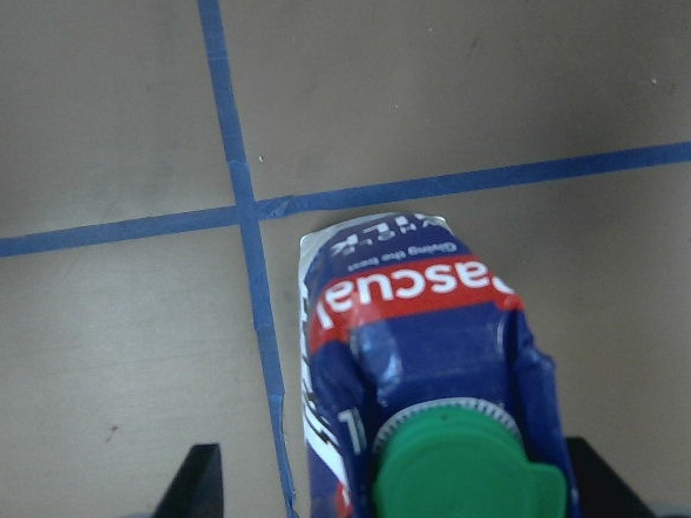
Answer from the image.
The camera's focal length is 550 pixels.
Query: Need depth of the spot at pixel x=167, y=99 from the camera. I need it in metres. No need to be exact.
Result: 0.27
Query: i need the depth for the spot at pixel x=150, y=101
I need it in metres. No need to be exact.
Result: 0.27
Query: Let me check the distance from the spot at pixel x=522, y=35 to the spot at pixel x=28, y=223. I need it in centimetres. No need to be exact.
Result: 26
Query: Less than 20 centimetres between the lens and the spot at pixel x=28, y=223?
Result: no
